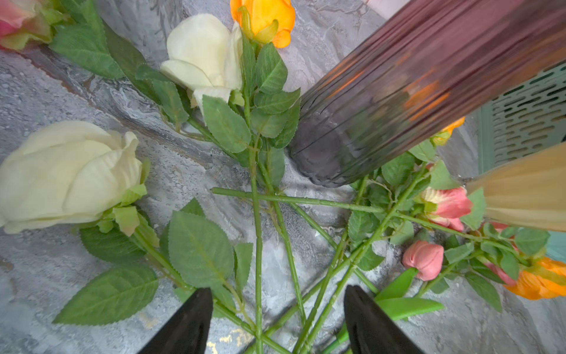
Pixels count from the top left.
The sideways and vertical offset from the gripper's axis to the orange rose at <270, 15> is 0.7 centimetres to the left and 13.4 centimetres up.
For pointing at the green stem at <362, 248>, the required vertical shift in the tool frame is down.
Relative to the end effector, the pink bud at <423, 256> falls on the right.
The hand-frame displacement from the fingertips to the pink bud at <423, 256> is 16.8 centimetres to the right, 8.8 centimetres down and 10.5 centimetres forward.
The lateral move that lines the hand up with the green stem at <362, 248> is 8.5 centimetres to the right.
